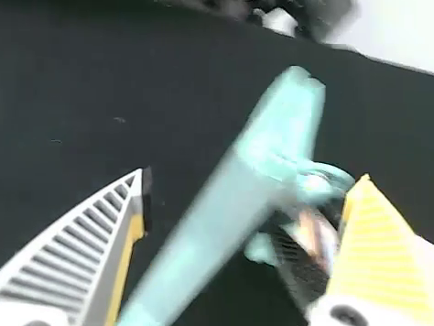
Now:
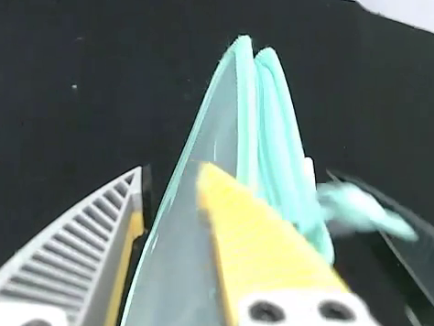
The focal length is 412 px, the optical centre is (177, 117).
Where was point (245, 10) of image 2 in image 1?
[256, 60]
